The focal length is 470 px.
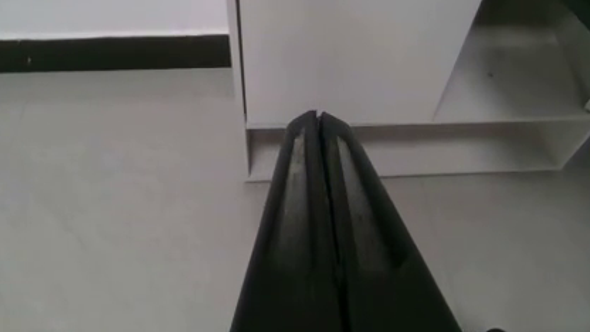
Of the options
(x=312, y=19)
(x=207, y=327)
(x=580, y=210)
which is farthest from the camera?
(x=580, y=210)

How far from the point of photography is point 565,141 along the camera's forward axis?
59.8cm

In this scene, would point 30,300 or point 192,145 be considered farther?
point 192,145

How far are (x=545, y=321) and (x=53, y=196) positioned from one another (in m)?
0.607

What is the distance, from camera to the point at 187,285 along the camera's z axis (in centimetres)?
52.6

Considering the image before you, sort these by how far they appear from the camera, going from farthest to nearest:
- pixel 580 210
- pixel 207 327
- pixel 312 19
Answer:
pixel 580 210 > pixel 207 327 > pixel 312 19

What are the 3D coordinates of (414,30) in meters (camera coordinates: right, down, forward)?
(0.108, -0.124, 0.420)

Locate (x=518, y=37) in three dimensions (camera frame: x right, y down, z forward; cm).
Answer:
(28.3, -16.4, 58.7)

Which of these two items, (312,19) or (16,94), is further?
(16,94)

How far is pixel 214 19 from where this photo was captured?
647mm

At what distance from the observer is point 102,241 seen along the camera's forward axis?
0.548m

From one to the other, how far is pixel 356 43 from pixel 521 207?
1.136ft

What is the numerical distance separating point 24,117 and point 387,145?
0.514 meters

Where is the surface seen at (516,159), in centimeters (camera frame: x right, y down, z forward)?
(30.2, -0.9, 63.7)

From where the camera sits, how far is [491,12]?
2.008 ft

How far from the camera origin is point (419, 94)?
0.490 meters

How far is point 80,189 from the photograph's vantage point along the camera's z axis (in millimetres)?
585

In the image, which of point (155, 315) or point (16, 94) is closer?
point (155, 315)

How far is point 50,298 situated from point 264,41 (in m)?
0.371

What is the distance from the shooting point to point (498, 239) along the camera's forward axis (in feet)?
1.922

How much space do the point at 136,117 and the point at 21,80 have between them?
0.196 metres

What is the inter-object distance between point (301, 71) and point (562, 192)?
41.6 centimetres

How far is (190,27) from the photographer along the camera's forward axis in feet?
2.144
